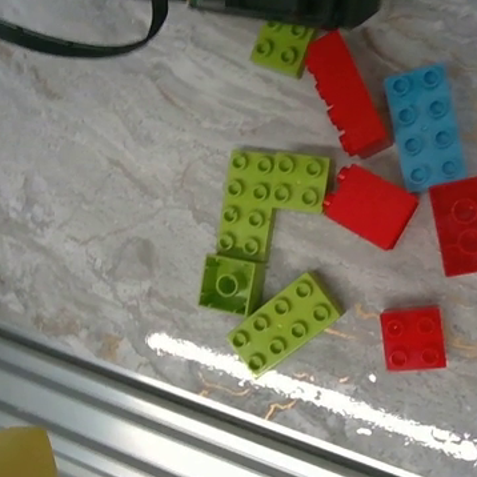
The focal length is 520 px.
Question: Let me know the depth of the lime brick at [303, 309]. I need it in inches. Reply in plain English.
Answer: In camera coordinates, the lime brick at [303, 309] has a depth of 11.5 in.

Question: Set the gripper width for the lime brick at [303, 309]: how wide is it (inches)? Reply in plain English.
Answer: Edge to edge, the lime brick at [303, 309] spans 1.2 in.

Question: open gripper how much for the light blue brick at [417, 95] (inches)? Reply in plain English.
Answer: In reality, the light blue brick at [417, 95] is 1.2 in wide.

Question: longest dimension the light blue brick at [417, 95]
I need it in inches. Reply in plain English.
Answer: End to end, the light blue brick at [417, 95] spans about 2.4 in.

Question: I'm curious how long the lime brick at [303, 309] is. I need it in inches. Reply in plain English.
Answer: Based on the photo, the length of the lime brick at [303, 309] is estimated at 2.5 in.

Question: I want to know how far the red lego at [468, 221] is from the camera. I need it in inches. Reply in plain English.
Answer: Looking through the camera, the red lego at [468, 221] is about 10.4 in away.

